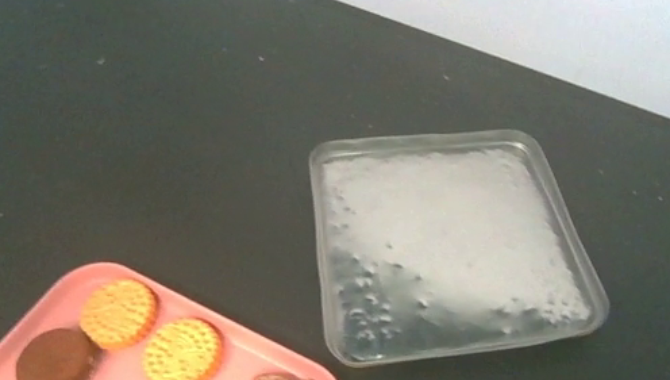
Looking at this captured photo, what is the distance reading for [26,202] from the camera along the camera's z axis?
1.517ft

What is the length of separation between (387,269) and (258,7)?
13.69 inches

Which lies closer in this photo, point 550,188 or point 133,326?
point 133,326

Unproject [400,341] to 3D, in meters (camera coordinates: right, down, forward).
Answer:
(0.042, 0.097, 0.368)

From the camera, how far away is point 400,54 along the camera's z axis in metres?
0.561

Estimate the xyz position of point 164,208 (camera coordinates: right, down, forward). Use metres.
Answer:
(-0.130, 0.015, 0.451)

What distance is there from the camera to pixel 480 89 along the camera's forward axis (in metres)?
0.525

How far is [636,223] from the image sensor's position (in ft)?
1.390

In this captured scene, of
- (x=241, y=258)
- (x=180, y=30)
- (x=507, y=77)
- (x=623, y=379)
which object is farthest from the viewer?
(x=180, y=30)

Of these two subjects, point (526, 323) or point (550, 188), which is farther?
point (550, 188)

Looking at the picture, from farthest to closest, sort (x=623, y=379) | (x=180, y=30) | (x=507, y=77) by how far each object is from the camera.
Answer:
(x=180, y=30) → (x=507, y=77) → (x=623, y=379)

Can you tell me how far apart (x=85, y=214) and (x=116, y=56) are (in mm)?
194

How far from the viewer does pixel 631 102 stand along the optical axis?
1.742 ft

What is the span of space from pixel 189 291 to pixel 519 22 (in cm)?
37.9

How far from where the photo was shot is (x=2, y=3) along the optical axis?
0.644 meters

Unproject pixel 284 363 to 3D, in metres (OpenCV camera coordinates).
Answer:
(-0.031, 0.108, 0.361)

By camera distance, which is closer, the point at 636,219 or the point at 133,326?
the point at 133,326

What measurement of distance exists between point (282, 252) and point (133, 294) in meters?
0.105

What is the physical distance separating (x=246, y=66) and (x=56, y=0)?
0.811 feet

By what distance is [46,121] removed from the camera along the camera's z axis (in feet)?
1.711

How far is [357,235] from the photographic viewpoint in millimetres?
420

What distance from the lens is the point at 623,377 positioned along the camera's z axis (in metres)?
0.350

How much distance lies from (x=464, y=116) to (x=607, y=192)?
0.132m
